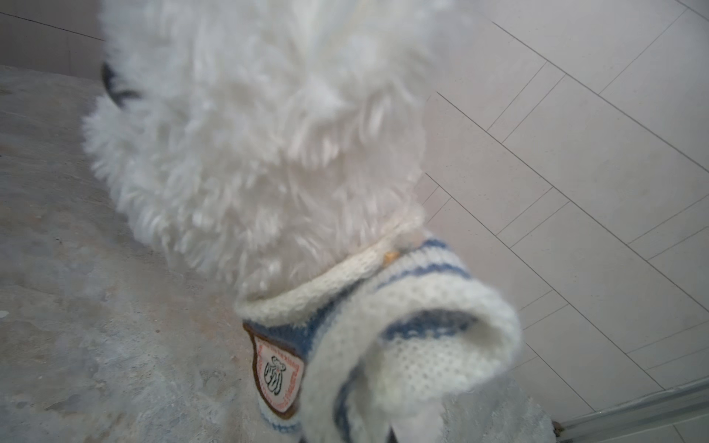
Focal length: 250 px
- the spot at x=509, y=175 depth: 509 mm
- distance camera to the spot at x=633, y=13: 381 mm
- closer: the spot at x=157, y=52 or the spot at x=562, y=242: the spot at x=157, y=52
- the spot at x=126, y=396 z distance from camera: 227 mm
